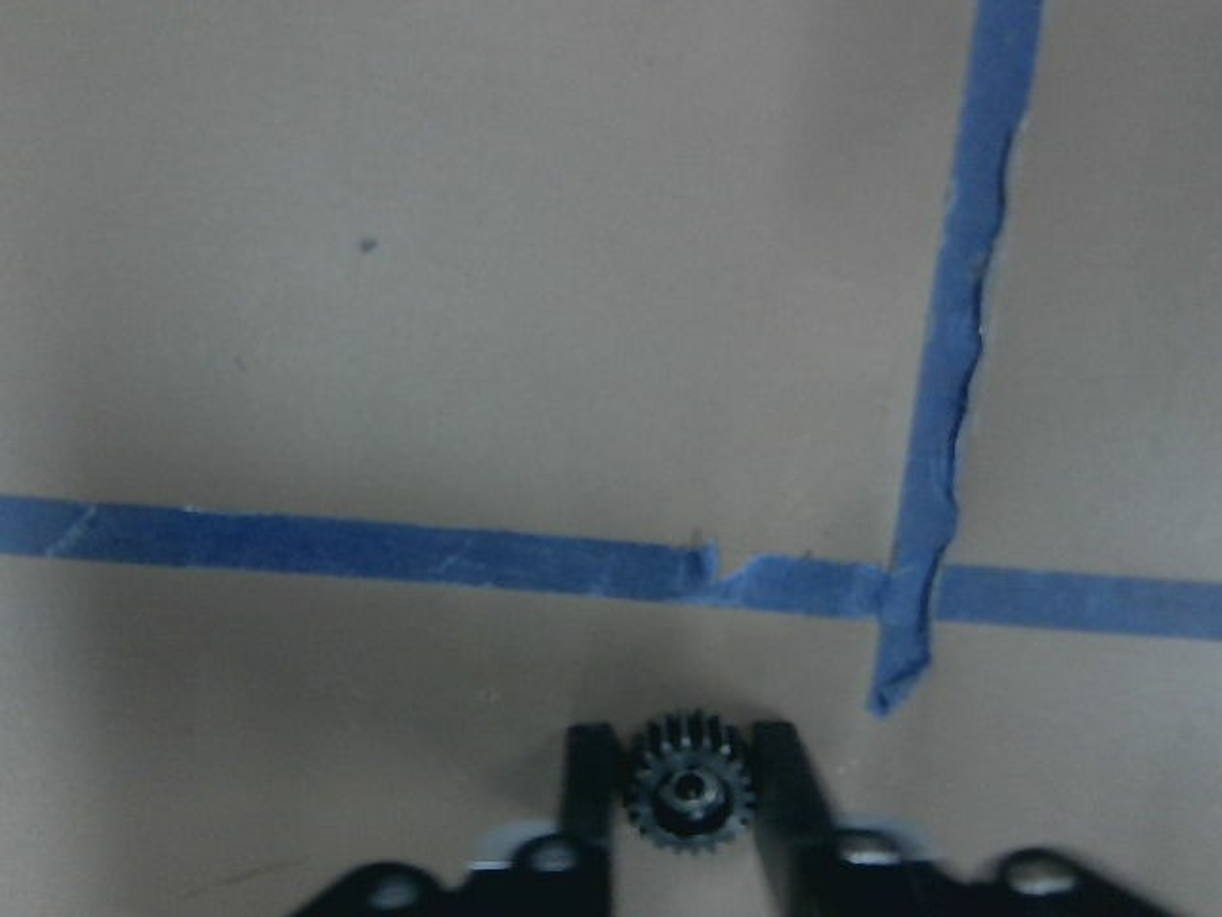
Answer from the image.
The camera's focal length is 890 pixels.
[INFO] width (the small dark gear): 2.0 cm
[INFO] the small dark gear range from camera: 12.8 cm
